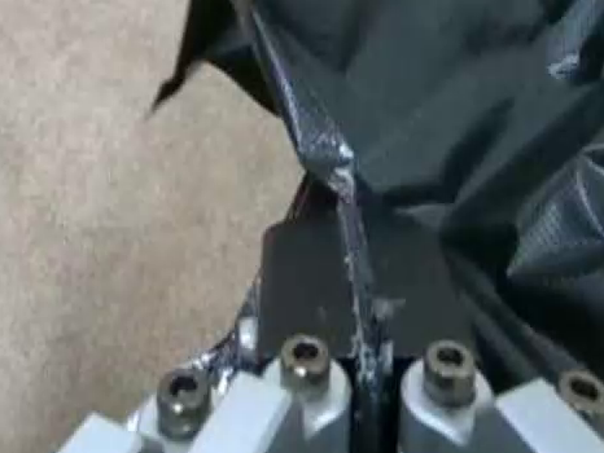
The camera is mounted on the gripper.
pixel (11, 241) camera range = 53.2 centimetres
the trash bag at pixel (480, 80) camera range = 14.5 centimetres
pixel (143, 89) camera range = 60.4 centimetres
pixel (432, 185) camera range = 14.3 centimetres
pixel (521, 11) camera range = 14.9 centimetres
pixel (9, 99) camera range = 58.9 centimetres
